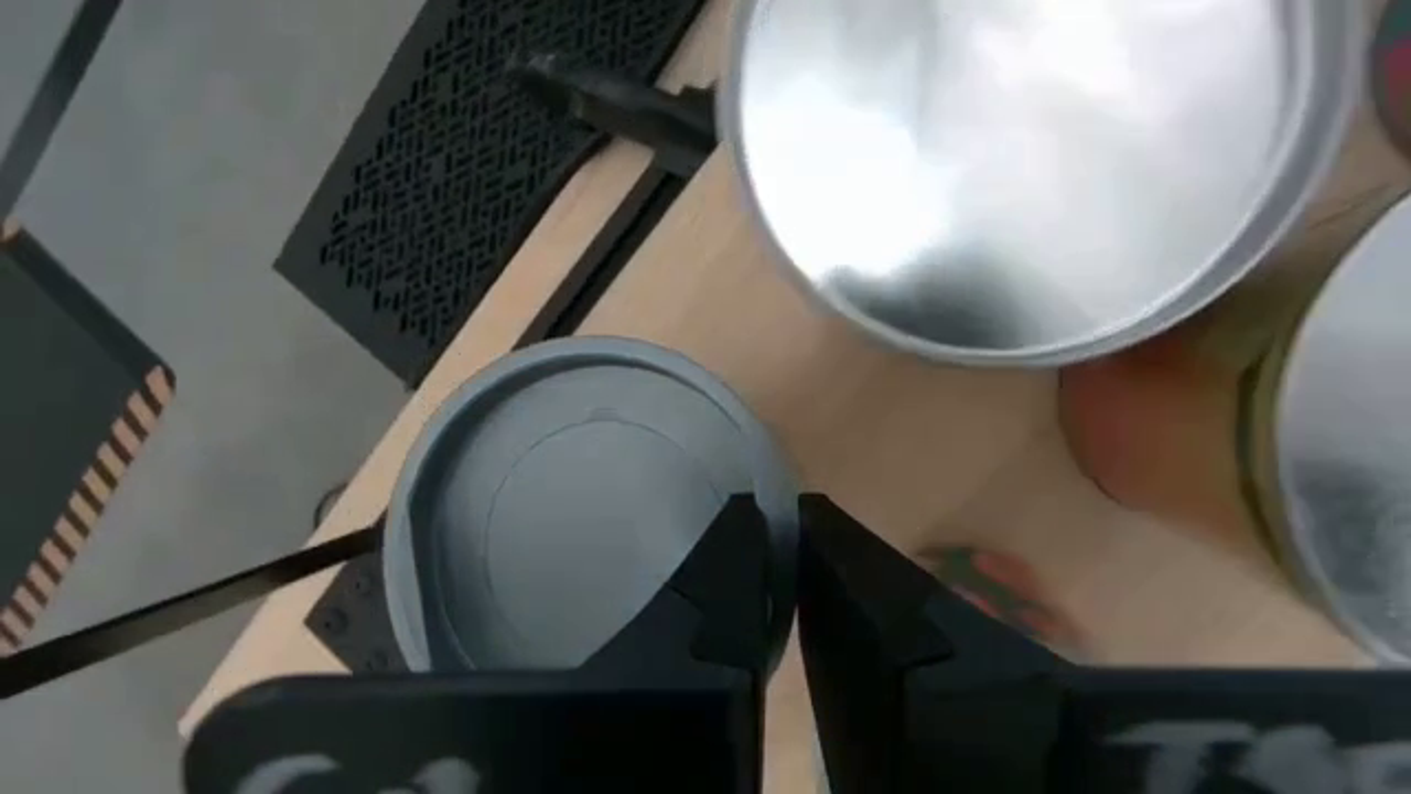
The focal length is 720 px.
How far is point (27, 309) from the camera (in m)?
1.345
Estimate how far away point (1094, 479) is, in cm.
16.9
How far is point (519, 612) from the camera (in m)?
0.120
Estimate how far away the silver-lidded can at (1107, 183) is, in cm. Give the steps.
Physical span ≈ 6.1 cm
Edge pixels: (744, 183), (1315, 183)
Apparent span = 1315 − 744 = 571 px
Depth = focal length × physical span / apparent span = 720 × 6.1 / 571 = 7.7 cm
